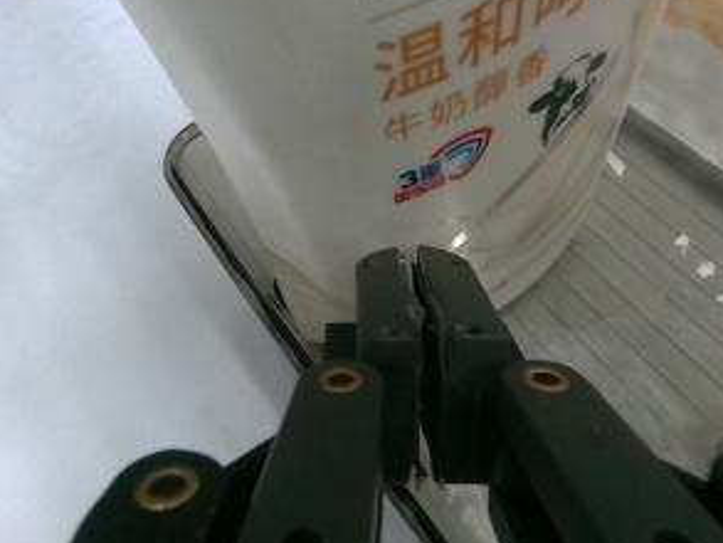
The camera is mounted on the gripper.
Depth of point <169, 257> from the viewer? 20.1 cm
Between point <77, 452> and point <169, 257>, how far is it? 7.2 cm
Is the distance from the camera to point <117, 309> smaller than the distance from the camera to point <208, 186>? Return a boolean. false
Which of these is closer to the viewer: point <77, 502> or point <104, 8>? point <77, 502>
Find the depth of point <77, 452>. 17.4 cm
Where along the depth axis is point <674, 28>, counting from the camera? 16.8 cm
Not the pixel distance, the real one: how far is point <117, 309> from point <208, 186>? 10.0 cm
